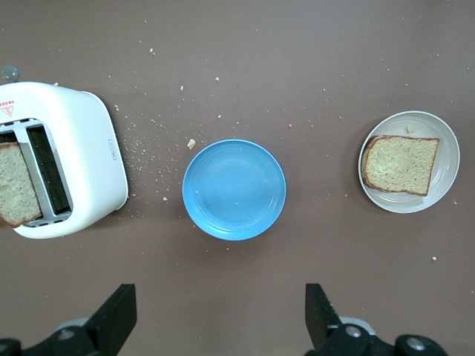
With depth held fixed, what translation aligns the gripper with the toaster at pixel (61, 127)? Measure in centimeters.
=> 23.5 to the left, then 11.5 up
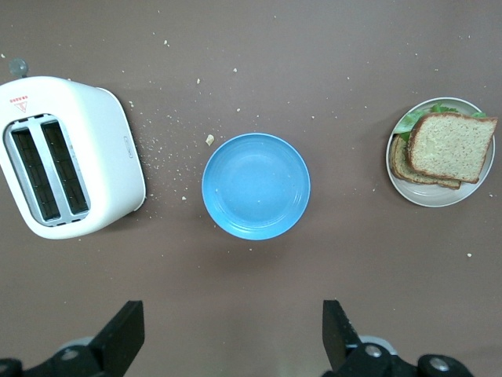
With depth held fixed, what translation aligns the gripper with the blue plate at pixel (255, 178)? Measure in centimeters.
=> 1.3 to the right, then 5.1 up
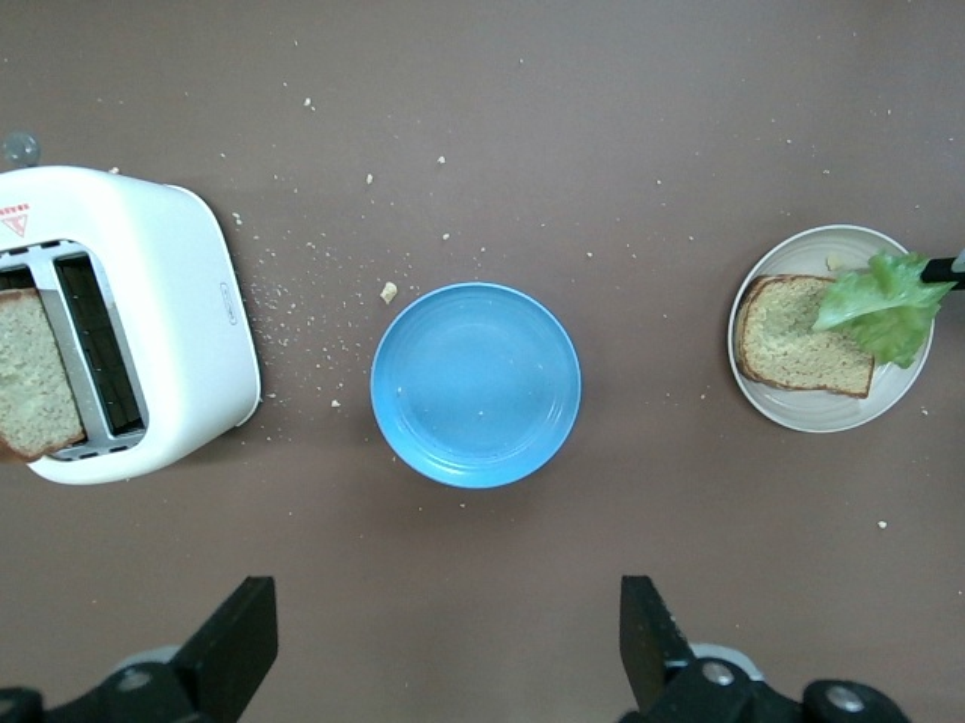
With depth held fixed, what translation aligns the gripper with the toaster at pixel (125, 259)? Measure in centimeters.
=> 23.5 to the left, then 11.5 up
